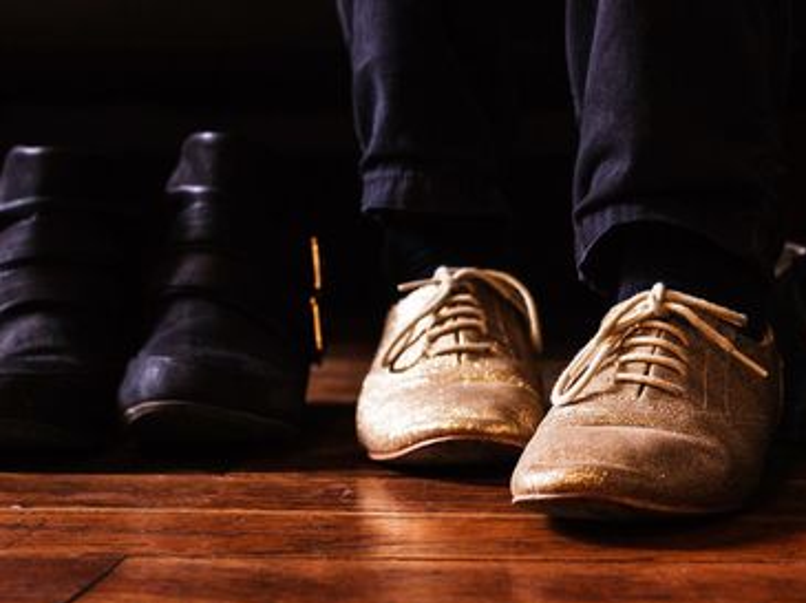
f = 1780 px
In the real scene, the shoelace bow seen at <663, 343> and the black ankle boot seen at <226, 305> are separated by 298 mm, point to point.
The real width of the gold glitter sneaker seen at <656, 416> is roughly 110 mm.
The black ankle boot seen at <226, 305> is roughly 99 mm across.
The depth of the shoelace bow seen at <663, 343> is 906 mm.
